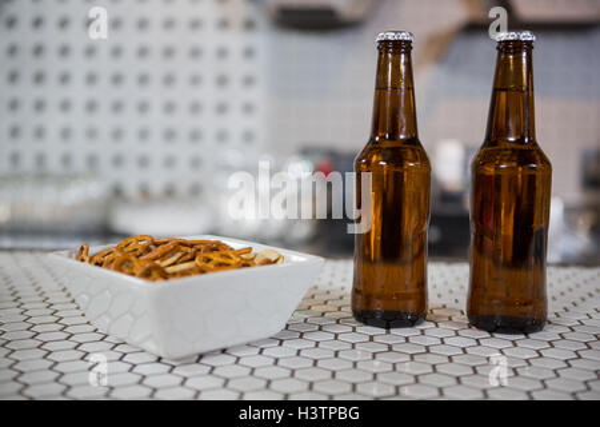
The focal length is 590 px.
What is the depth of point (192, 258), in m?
0.530
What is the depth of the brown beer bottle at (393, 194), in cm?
57.4
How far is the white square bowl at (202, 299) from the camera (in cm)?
48.4
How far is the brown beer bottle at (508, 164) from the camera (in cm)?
55.3
